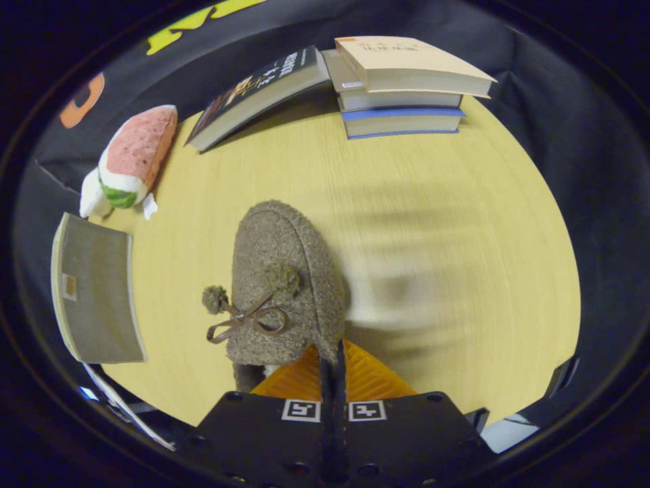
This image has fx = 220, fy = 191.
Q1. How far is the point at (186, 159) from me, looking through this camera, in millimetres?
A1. 328 mm.

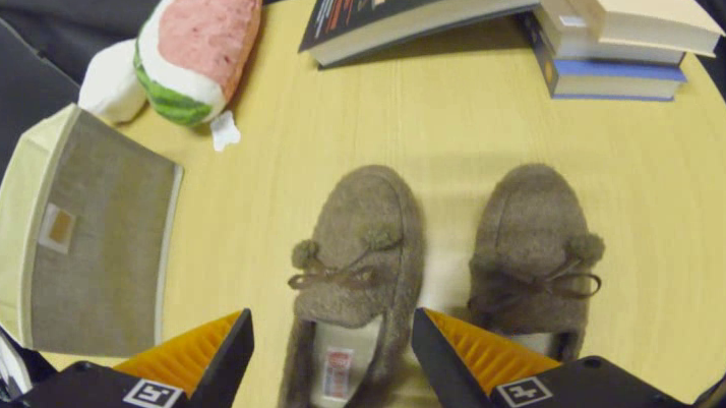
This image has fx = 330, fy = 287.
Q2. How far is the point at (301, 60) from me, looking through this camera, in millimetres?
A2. 383 mm.

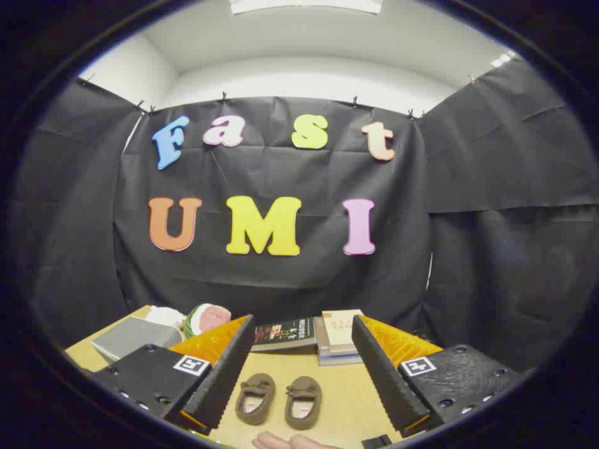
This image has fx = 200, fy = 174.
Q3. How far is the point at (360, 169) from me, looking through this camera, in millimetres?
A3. 979 mm.

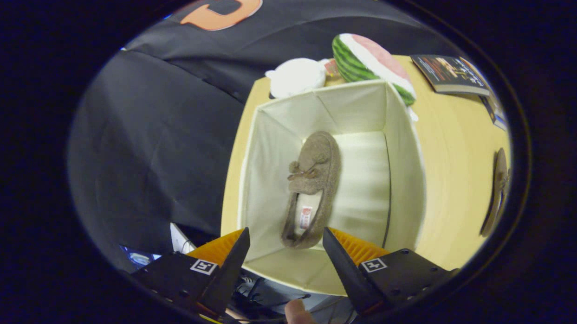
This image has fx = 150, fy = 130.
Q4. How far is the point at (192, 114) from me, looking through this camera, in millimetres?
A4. 662 mm.

